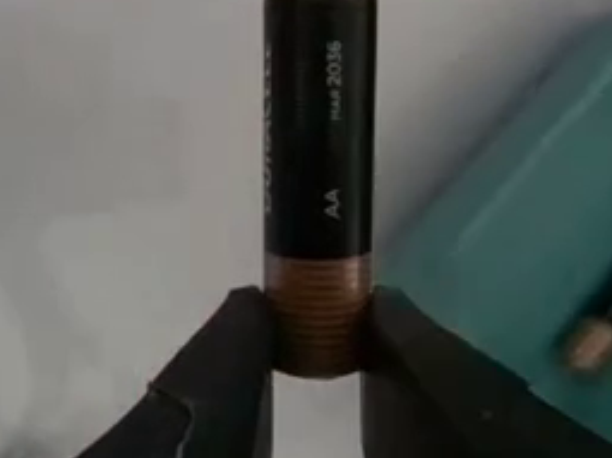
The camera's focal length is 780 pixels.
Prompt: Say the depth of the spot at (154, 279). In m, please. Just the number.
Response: 0.225

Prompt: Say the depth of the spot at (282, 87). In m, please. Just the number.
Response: 0.102

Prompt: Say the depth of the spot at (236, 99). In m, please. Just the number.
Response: 0.223

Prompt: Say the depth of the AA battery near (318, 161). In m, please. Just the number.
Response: 0.102

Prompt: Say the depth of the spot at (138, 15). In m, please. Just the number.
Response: 0.208

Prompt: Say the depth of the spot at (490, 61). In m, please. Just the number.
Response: 0.252

